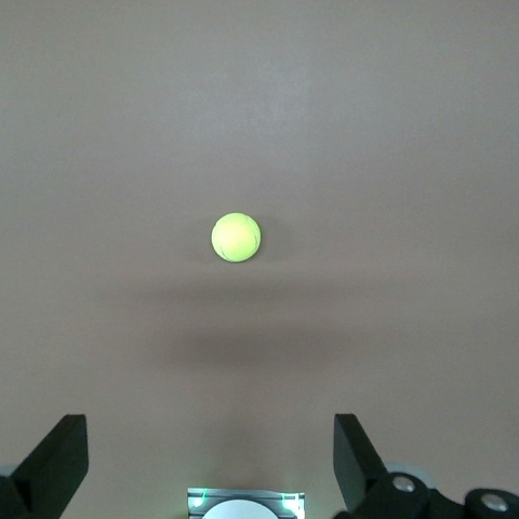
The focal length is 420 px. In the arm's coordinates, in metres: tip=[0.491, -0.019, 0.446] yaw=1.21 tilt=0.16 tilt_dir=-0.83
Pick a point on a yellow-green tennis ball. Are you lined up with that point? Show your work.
Yellow-green tennis ball: at (236, 237)
Going straight down, the gripper lands at: (253, 240)
Error right in the picture ~ -0.022 m
Error up in the picture ~ 0.005 m
Picture right, in the arm's axes = (cos(yaw), sin(yaw)) = (cos(1.21), sin(1.21)) = (0.353, 0.936)
Picture up, in the arm's axes = (-sin(yaw), cos(yaw)) = (-0.936, 0.353)
Move = error right * picture right + error up * picture up = -0.022 * (0.353, 0.936) + 0.005 * (-0.936, 0.353) = (-0.012, -0.019) m
Goal = tip + move = (0.491, -0.019) + (-0.012, -0.019) = (0.479, -0.038) m
Length of the move = sqrt((-0.012)**2 + (-0.019)**2) = 0.022 m
Lined up (within 0.02 m)? 0.022 >= 0.02, so no
